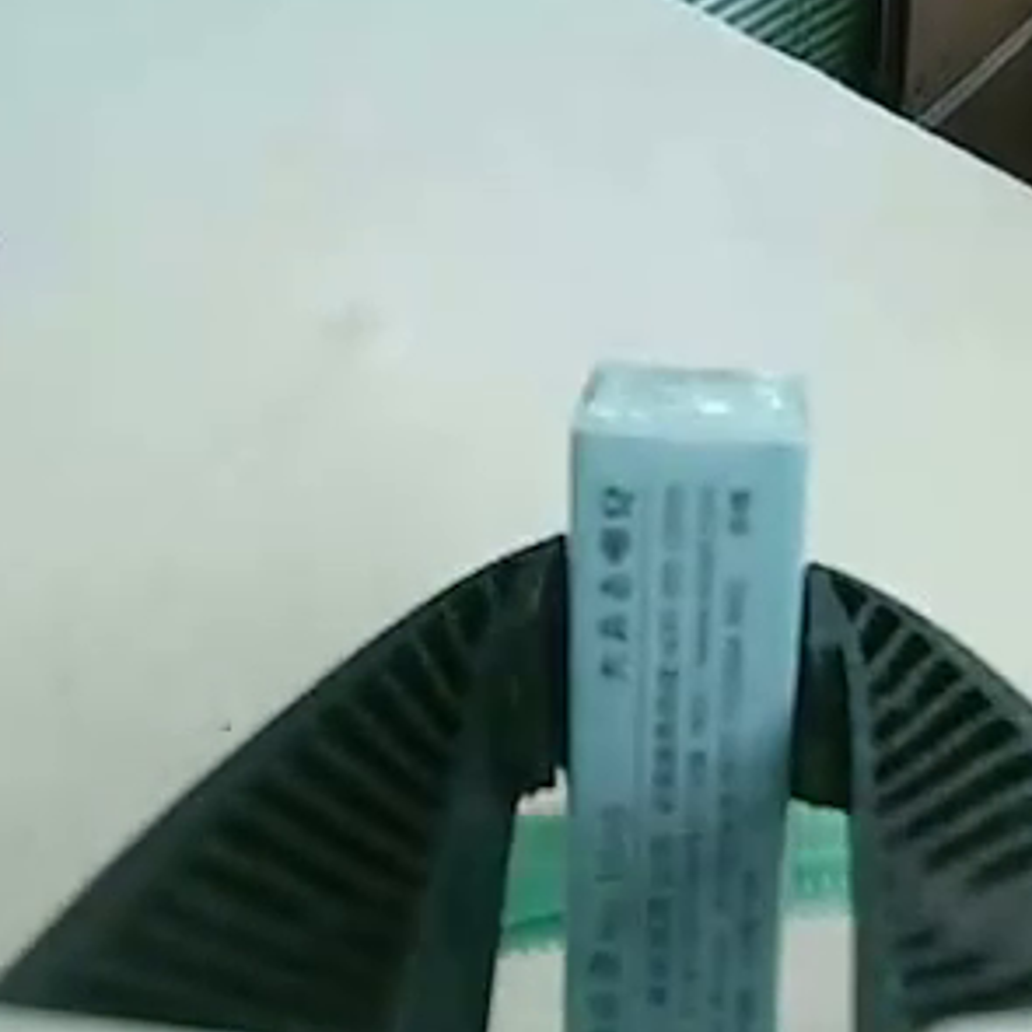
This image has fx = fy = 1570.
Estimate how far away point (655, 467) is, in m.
0.12
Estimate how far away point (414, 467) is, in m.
0.44
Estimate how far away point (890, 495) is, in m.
0.46
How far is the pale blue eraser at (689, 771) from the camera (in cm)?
12.1
